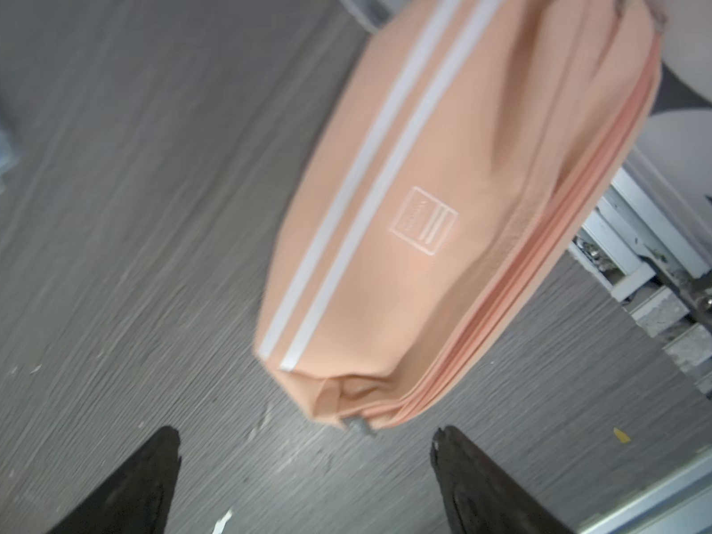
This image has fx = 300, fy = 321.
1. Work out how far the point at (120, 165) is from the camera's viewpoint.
15.0 cm.
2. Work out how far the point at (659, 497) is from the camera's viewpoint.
20.3 cm.
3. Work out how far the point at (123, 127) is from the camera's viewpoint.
14.6 cm.
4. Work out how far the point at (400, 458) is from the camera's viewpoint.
19.6 cm.
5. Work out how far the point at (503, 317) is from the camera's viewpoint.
15.5 cm.
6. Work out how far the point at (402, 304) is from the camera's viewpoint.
15.5 cm.
